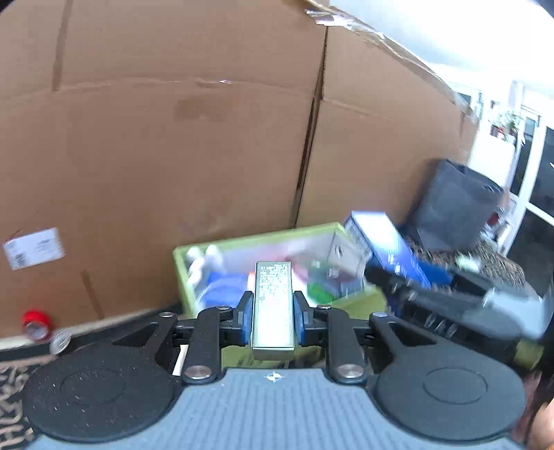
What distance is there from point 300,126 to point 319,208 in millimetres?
156

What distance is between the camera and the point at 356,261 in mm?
369

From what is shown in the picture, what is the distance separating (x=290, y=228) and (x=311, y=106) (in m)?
0.206

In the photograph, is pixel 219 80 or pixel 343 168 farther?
pixel 343 168

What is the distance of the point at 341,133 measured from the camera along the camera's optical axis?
0.398 metres

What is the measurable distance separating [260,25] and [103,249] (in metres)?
0.341

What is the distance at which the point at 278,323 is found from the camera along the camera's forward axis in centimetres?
11.6

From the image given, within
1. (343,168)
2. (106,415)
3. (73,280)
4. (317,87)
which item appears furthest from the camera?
(343,168)

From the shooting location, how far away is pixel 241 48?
0.822ft

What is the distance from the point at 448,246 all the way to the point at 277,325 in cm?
71.0

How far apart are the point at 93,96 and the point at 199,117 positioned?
12.8 centimetres

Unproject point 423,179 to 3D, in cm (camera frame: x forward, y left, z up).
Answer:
(64.1, -42.1, 15.6)

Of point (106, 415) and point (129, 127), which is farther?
point (129, 127)

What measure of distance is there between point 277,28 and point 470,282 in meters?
0.356

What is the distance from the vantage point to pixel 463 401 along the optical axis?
0.036 m

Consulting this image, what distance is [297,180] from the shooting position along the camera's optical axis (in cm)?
40.5

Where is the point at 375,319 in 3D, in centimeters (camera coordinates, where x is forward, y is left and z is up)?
(9.1, -3.8, -3.2)

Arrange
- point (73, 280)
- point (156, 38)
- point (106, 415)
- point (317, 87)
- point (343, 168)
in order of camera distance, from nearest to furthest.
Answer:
1. point (106, 415)
2. point (156, 38)
3. point (73, 280)
4. point (317, 87)
5. point (343, 168)

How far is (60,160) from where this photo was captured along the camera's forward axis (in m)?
0.196

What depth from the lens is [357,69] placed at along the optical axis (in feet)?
1.151

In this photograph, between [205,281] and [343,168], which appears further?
[343,168]

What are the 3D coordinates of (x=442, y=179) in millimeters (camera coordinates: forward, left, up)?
(591, -455, 150)

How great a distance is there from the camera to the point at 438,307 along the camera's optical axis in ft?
0.402
